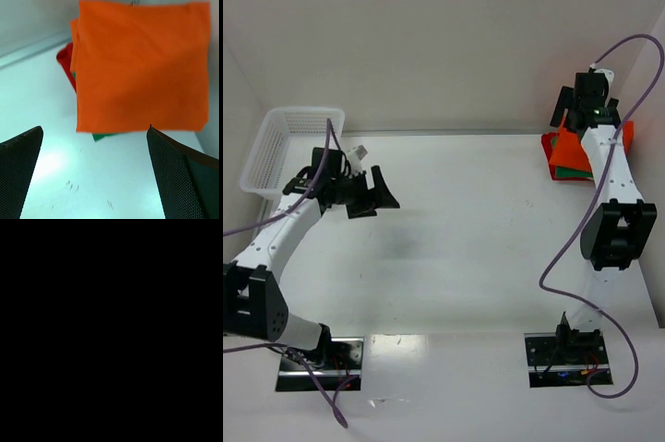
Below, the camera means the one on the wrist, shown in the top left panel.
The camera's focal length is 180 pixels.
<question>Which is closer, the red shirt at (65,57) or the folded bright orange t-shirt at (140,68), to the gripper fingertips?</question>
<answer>The closer one is the folded bright orange t-shirt.</answer>
